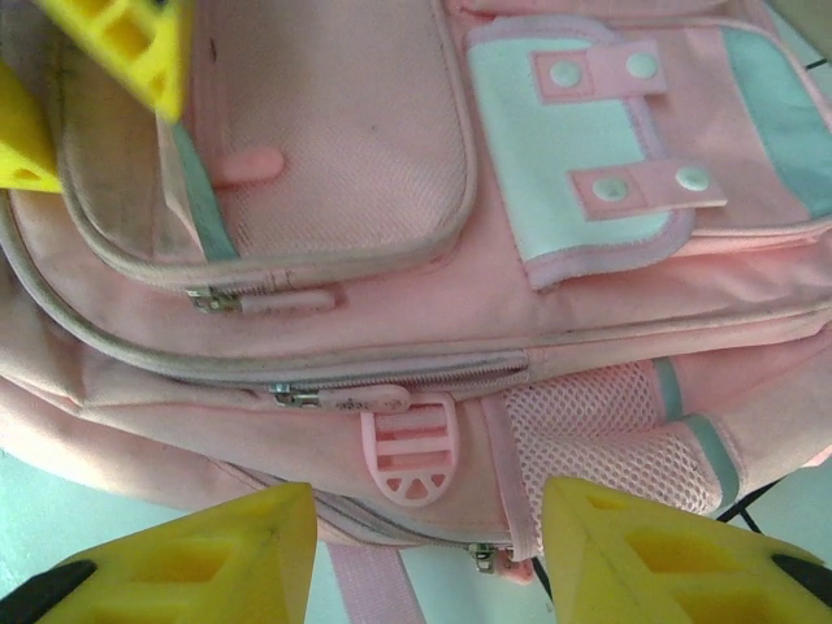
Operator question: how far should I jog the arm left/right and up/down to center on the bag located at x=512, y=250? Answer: That's 0.032 m right and 0.013 m up.
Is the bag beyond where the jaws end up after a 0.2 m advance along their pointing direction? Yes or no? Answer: no
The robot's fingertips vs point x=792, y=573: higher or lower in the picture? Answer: In the picture, the robot's fingertips appear higher than point x=792, y=573.
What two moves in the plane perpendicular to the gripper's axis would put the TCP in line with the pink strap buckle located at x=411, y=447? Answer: Go 0.004 m left and 0.042 m down.
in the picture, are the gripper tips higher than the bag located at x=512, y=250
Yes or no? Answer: No.
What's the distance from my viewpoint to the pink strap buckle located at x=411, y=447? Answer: Around 0.170 m.
